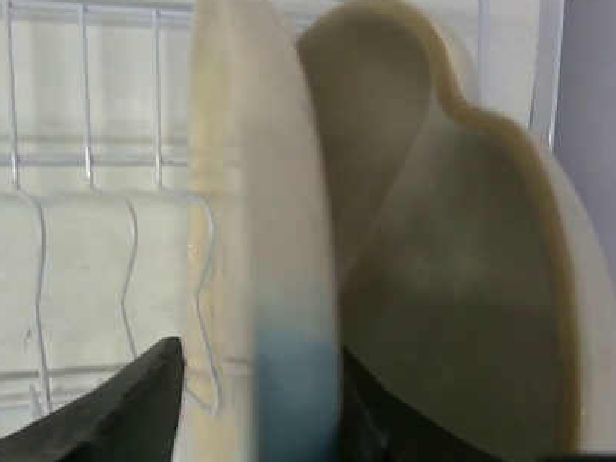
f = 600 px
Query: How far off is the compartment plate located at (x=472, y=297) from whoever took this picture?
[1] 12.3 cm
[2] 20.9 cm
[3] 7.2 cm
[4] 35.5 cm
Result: [1] 12.3 cm
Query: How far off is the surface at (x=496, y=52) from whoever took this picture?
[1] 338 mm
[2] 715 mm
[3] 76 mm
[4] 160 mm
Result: [1] 338 mm
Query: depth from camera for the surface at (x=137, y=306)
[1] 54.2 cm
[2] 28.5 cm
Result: [2] 28.5 cm
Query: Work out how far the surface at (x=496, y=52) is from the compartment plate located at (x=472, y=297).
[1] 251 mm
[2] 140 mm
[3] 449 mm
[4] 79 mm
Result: [1] 251 mm
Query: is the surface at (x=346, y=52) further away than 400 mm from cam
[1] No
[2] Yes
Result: [1] No
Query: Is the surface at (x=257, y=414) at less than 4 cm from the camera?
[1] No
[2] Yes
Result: [1] No
